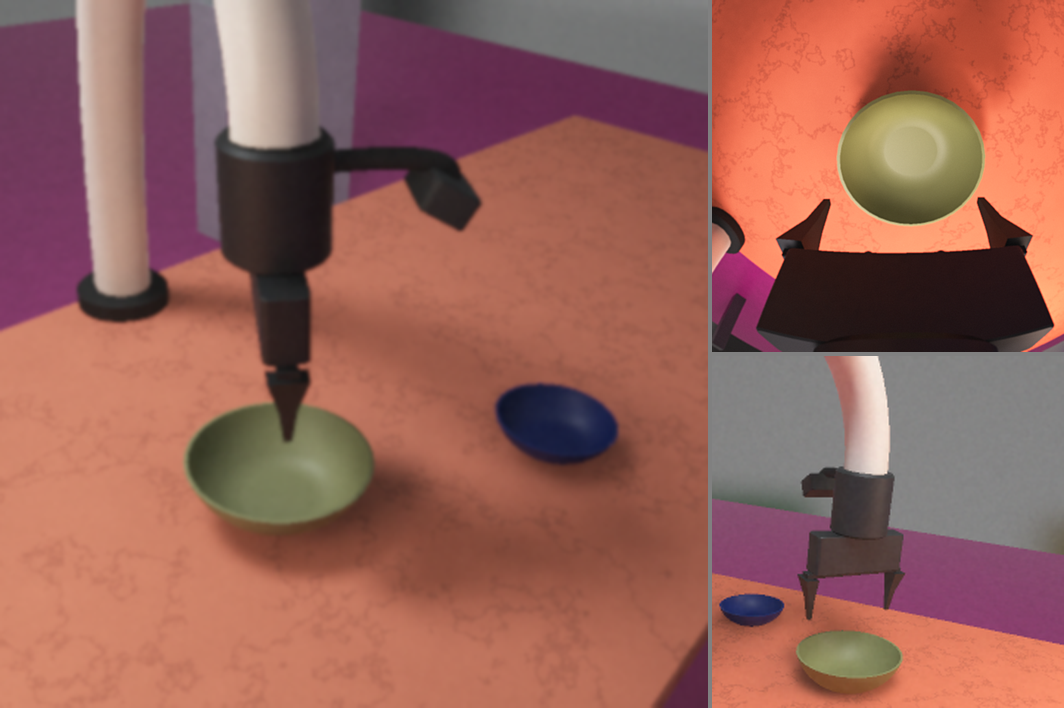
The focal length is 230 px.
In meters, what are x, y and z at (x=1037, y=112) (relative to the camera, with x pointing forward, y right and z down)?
(0.211, 0.163, -0.070)

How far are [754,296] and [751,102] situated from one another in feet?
7.648

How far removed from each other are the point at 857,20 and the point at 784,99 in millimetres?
111

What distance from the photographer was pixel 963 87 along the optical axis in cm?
20.8

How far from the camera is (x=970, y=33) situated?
0.596 feet

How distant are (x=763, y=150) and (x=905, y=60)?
193mm

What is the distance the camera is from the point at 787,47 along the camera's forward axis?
19.7 centimetres

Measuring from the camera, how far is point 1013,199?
26.4cm

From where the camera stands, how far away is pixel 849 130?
19.8 cm

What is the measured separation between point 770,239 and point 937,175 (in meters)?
0.271

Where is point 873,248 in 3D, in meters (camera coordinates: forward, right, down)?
(0.314, -0.021, 0.101)

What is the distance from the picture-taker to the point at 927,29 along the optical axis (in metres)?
0.184

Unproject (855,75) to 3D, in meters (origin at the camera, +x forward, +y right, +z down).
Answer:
(0.210, -0.032, -0.098)

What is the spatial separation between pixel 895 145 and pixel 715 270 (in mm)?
2422

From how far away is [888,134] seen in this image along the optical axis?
0.762 feet

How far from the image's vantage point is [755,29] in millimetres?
186

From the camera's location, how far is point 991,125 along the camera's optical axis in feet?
0.733
